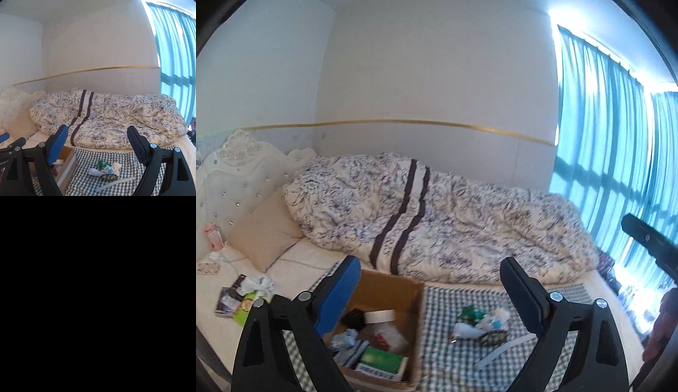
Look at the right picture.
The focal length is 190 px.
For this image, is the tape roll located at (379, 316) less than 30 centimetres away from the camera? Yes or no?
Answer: No.
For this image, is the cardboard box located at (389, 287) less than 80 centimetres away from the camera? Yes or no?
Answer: Yes.
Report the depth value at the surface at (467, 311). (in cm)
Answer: The depth is 48.1 centimetres.
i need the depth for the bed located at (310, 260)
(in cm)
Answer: Estimated at 63.1 centimetres.
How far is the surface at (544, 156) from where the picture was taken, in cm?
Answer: Approximately 116.5 centimetres.
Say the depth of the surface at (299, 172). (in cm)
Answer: 84.7 centimetres.
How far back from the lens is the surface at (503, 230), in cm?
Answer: It's 83.6 centimetres away.
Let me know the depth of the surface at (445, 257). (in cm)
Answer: Roughly 65.6 centimetres.
